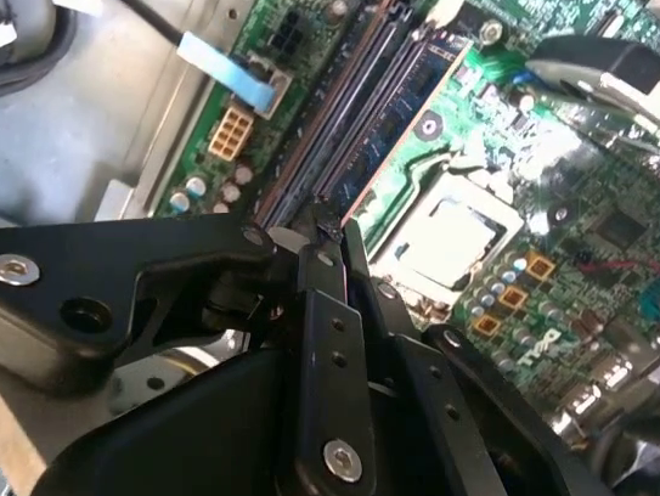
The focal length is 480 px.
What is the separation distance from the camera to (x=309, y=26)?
6.82 inches

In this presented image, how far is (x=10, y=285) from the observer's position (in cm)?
6.5

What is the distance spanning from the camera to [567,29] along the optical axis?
0.184m

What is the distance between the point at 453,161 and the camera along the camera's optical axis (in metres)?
0.203

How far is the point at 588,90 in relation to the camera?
14.4cm

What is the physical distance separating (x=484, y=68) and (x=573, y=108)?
0.038m

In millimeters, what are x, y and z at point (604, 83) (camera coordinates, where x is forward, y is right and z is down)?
(131, 73, -44)

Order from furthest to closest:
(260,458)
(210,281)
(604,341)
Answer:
(604,341)
(210,281)
(260,458)

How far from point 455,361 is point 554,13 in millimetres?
143

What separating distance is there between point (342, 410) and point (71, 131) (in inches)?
7.35

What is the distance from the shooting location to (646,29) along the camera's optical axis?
0.186 metres

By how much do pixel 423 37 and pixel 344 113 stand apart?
0.037 meters

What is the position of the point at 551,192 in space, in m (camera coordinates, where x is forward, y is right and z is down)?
(0.214, 0.096, -0.024)

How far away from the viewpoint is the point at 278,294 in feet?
0.372

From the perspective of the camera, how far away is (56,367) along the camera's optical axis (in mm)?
62

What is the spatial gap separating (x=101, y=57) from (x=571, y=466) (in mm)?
206

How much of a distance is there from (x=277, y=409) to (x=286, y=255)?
5.4 centimetres

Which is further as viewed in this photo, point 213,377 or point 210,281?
point 210,281

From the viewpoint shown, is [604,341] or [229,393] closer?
[229,393]

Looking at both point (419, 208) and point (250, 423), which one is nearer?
point (250, 423)

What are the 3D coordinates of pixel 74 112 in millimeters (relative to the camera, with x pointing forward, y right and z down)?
(198, -107, -57)

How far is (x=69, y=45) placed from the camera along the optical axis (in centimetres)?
18.0

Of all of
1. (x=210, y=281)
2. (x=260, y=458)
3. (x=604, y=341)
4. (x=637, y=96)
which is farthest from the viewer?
(x=604, y=341)
